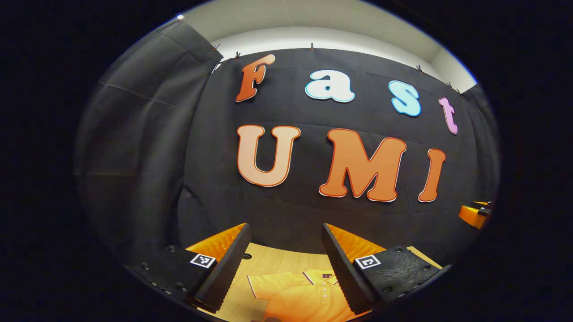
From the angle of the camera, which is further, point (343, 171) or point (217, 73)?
point (217, 73)

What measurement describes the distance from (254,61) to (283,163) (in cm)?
81.2

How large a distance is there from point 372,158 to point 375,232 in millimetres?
434

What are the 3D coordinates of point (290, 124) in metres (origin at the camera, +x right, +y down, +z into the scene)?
(0.016, -0.221, 0.662)

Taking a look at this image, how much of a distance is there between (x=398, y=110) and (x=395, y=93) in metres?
0.121

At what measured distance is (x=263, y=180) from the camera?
0.699 metres

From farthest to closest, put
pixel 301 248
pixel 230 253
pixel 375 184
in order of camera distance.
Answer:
pixel 301 248
pixel 375 184
pixel 230 253

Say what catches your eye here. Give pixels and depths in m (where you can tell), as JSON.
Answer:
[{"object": "wooden table", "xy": [273, 261], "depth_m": 0.524}, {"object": "orange polo shirt", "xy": [300, 295]}]

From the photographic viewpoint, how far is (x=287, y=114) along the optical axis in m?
0.665

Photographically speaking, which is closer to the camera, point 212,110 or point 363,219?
point 363,219

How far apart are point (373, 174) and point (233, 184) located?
0.706 m

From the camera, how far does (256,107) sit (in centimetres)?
71.1

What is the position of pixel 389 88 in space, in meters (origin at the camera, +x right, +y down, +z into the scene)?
(0.554, -0.469, 0.515)

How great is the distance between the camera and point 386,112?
1.748 ft

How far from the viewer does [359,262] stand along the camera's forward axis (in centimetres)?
6.3

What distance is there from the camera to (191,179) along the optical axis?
0.665 m

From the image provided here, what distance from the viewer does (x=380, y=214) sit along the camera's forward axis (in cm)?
54.8

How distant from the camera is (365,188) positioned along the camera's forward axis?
566 millimetres
